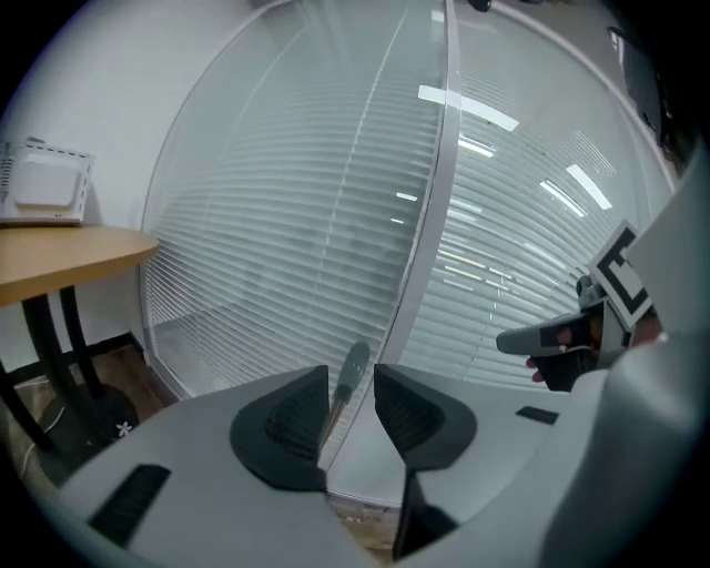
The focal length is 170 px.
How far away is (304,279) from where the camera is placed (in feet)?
1.01

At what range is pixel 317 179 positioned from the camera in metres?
0.28

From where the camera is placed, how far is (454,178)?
0.787 ft

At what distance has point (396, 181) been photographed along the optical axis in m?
0.26

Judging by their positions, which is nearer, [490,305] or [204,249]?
[490,305]

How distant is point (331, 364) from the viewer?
31.6 centimetres

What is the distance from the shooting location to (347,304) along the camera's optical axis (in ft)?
0.97

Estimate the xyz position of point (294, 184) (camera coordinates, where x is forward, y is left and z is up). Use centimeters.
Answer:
(28.9, 11.5, 19.6)

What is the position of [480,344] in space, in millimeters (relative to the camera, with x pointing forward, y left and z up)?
(264, -243, -115)

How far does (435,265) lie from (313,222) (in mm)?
229

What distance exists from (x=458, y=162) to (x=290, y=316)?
438 mm

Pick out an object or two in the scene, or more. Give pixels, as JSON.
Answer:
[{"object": "rod", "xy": [352, 373]}]

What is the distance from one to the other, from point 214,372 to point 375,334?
1.703ft

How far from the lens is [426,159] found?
24.0cm

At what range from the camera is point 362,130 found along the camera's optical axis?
0.26 metres

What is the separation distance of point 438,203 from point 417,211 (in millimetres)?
38

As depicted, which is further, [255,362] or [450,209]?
[255,362]
